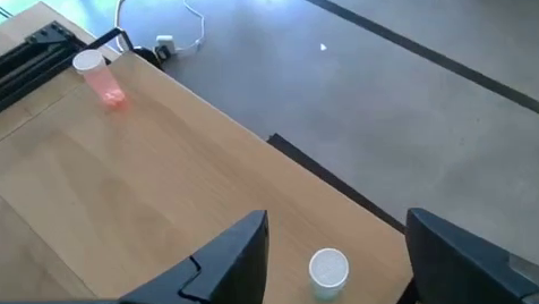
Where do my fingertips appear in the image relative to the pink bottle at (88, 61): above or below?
In the image, the fingertips are below the pink bottle at (88, 61).

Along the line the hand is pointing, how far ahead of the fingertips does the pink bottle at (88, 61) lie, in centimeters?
25.5 cm.

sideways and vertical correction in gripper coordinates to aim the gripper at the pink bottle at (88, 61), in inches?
It's 8.6 in left and 0.9 in up in the gripper's frame.

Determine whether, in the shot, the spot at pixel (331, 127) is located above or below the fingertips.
The spot at pixel (331, 127) appears above the fingertips in the shot.

